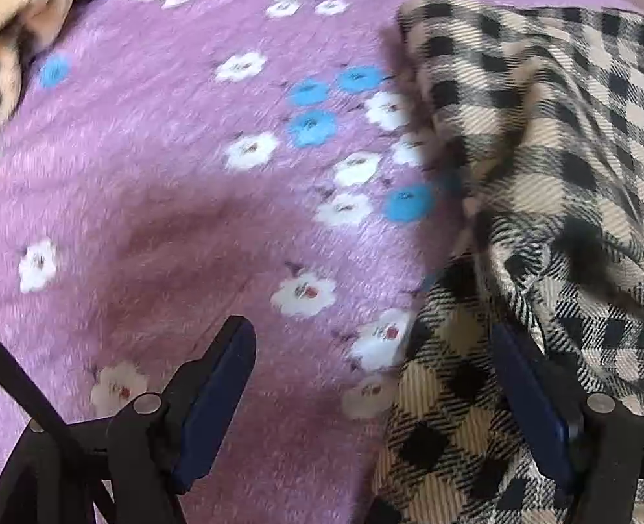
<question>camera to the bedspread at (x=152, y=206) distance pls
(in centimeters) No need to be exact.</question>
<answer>16</answer>
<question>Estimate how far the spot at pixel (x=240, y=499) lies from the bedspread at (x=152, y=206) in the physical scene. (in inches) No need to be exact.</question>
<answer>5</answer>
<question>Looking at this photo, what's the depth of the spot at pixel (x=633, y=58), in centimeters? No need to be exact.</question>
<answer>16</answer>
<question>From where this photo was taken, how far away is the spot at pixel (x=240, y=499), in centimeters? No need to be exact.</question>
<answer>12</answer>
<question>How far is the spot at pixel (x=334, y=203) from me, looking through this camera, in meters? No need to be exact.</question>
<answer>0.16</answer>
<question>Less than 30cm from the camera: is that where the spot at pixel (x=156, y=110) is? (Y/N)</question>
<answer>Y.</answer>
